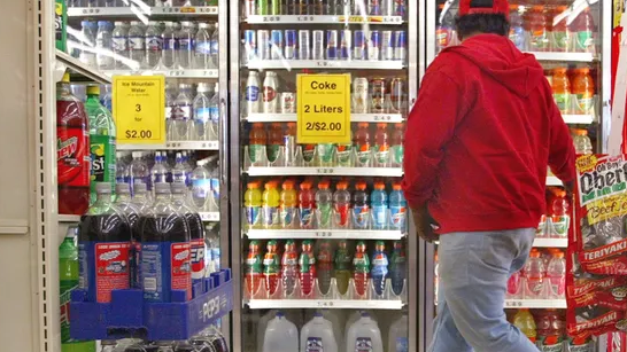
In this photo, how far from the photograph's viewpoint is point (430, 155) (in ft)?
10.5

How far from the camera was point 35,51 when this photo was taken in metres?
2.23

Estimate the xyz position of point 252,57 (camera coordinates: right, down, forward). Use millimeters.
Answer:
(-323, -634, 4551)

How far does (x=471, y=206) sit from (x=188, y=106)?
6.43ft

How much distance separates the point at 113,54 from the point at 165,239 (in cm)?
271

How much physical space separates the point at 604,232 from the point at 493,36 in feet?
3.66

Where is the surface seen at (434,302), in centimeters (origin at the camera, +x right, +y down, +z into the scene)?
(65, 68, 433)

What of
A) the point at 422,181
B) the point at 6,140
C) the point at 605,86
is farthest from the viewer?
the point at 605,86

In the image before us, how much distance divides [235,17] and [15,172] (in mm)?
2380

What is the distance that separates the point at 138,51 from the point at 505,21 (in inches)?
86.5

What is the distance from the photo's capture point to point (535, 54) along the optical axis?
171 inches

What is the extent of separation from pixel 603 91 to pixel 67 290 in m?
3.00

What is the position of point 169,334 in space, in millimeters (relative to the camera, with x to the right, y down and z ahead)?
(-377, 420, 2195)

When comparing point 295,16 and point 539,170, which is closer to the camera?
point 539,170

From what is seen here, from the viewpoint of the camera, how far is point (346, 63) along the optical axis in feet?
14.5

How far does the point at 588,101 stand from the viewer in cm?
442

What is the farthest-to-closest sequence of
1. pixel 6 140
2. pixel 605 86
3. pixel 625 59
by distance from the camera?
pixel 605 86 → pixel 625 59 → pixel 6 140

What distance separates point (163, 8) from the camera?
15.2ft

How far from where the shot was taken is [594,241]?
2539mm

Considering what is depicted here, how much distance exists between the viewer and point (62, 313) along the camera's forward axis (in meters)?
2.32

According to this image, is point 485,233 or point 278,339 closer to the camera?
point 485,233

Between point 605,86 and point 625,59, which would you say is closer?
point 625,59

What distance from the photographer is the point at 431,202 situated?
341 centimetres
